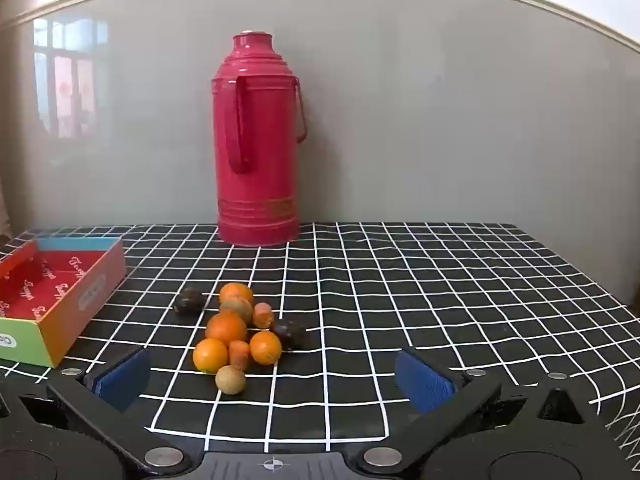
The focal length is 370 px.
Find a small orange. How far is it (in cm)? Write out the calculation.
Position in the image: (267, 348)
Endpoints: (263, 331), (268, 364)
Size in pixels = sqrt((268 - 263)^2 + (364 - 331)^2) = 33 px
Real size ≈ 3.1 cm
Depth = focal length * real size / size in pixels = 370 * 3.1 / 33 = 34.8 cm
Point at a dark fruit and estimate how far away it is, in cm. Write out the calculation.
Position in the image: (189, 301)
Endpoints: (174, 301), (205, 301)
Size in pixels = 205 - 174 = 31 px
Real size ≈ 3.6 cm
Depth = focal length * real size / size in pixels = 370 * 3.6 / 31 = 43.0 cm
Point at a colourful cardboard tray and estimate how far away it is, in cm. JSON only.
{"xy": [34, 301], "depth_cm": 43.7}
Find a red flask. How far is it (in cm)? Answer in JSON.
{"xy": [255, 89], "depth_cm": 52.2}
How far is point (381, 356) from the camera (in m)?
0.346
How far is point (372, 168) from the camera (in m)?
0.702
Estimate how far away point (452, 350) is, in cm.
34.5
